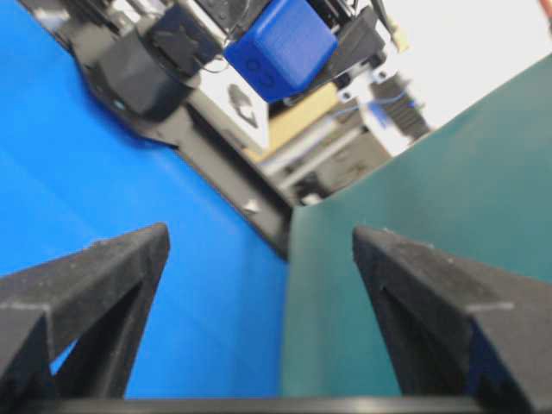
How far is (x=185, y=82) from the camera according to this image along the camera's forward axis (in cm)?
74.8

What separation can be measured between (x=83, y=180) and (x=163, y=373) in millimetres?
226

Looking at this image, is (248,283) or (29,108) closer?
(29,108)

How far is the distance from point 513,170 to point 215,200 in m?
0.406

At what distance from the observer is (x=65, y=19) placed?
0.714m

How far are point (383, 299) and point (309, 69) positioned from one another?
0.617 feet

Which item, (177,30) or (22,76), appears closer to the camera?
(22,76)

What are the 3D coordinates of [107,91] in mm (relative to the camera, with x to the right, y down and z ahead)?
(-213, -159, 722)

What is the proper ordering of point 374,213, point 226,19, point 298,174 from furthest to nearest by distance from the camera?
point 298,174, point 374,213, point 226,19

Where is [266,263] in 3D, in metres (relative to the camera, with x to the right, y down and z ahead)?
(-0.010, 0.072, 0.848)

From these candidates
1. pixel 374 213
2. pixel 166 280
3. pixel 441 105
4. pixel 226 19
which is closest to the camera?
pixel 166 280

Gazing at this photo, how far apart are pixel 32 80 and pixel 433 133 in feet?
2.009

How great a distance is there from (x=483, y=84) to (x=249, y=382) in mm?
2407

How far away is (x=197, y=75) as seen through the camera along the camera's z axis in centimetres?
78.4

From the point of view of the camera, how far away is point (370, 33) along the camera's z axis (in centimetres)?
34.3

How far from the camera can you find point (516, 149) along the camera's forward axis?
73.7cm

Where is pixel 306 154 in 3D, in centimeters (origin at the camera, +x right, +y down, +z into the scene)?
(16.7, -30.1, 278.9)

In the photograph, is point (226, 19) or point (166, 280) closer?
point (166, 280)

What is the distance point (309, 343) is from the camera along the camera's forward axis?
73.8 centimetres

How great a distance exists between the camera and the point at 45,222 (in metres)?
0.541

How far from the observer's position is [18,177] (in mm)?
542

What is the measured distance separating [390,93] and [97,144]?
206.4 centimetres

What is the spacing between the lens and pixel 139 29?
0.727 metres
